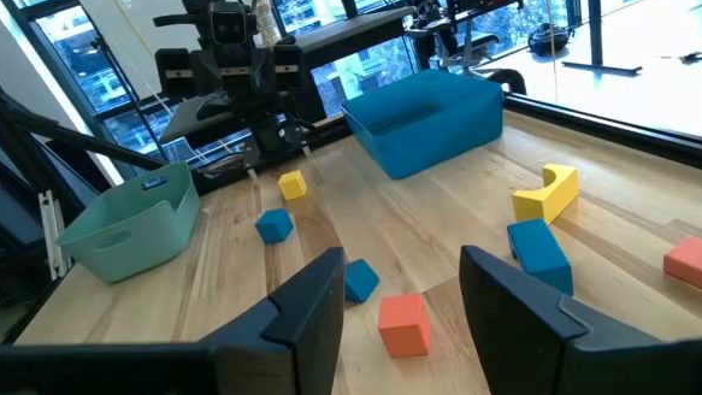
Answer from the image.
the point at x=698, y=37 depth (centimetres): 269.6
the point at x=369, y=265 camera distance (centimetres): 35.2
the point at x=482, y=205 vs the point at x=187, y=60 closest: point at x=482, y=205
the point at x=365, y=389 range from camera (centimetres): 26.5
camera distance difference the point at x=664, y=124 vs the point at x=299, y=88 (centimetres): 134.7
measured distance the point at x=482, y=205 to the point at x=365, y=389 (centimetres): 22.2
estimated 3D distance, the point at x=299, y=88 to the point at x=369, y=265 (centimetres): 34.6
